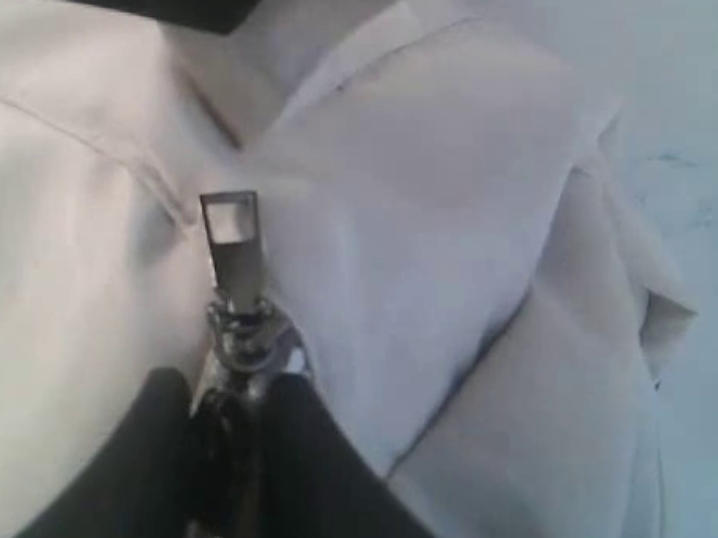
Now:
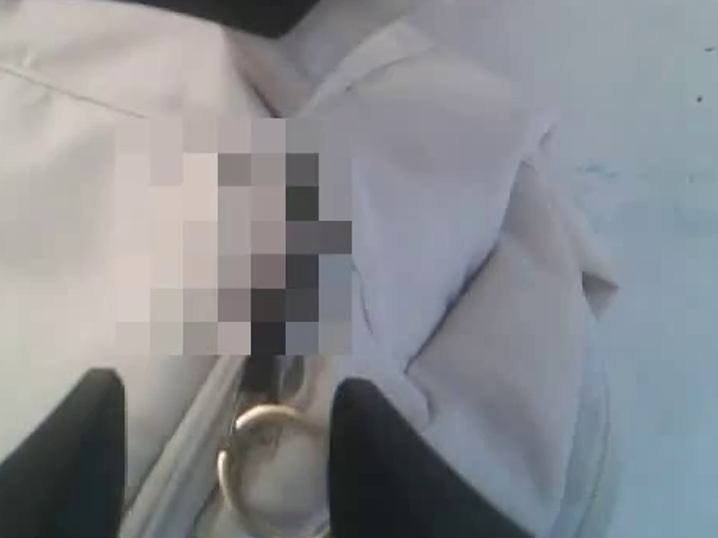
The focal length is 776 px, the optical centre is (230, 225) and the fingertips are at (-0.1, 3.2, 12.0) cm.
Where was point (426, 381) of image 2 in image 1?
[415, 490]
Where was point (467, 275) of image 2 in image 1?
[488, 333]
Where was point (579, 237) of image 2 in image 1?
[646, 255]
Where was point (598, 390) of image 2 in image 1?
[650, 507]
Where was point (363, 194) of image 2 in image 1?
[345, 237]
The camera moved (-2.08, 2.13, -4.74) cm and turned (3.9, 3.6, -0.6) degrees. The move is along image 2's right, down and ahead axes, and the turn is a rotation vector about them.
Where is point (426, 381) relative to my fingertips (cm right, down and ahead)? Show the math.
Same point in image 1: (415, 490)
Lens distortion: small
Without the rotation = (415, 490) rotated by (-3.9, -3.6, 0.6) degrees = (365, 548)
Shift in y = 548 - 381 = 167 px
Pixels from centre = 548 - 225 = 323 px
Depth = (focal length * move down - pixels from centre * move ahead) / shift = (776 * 2.13 - 323 * (-4.74)) / 167 = (1652.88 - (-1531.02)) / 167 = 3183.9 / 167 = 19.1 cm
Right of the camera = (x - centre x) * depth / focal length = (426 - 230) * 19.1 / 776 = 4.8 cm
Down from the camera = (y - centre y) * depth / focal length = (381 - 225) * 19.1 / 776 = 3.8 cm
Offset = (right, down, depth) - fingertips = (4.8, 3.8, 19.1) - (-0.1, 3.2, 12.0) = (4.9, 0.6, 7.1) cm
Between the fingers? no
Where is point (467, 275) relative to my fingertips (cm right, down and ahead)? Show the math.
Same point in image 1: (488, 333)
Lens distortion: small
Without the rotation = (488, 333) rotated by (-3.9, -3.6, 0.6) degrees = (436, 387)
Shift in y = 387 - 275 = 112 px
Pixels from centre = 387 - 225 = 162 px
Depth = (focal length * move down - pixels from centre * move ahead) / shift = (776 * 2.13 - 162 * (-4.74)) / 112 = (1652.88 - (-767.88)) / 112 = 2420.76 / 112 = 21.6 cm
Right of the camera = (x - centre x) * depth / focal length = (467 - 230) * 21.6 / 776 = 6.6 cm
Down from the camera = (y - centre y) * depth / focal length = (275 - 225) * 21.6 / 776 = 1.4 cm
Offset = (right, down, depth) - fingertips = (6.6, 1.4, 21.6) - (-0.1, 3.2, 12.0) = (6.7, -1.8, 9.6) cm
Between the fingers? no
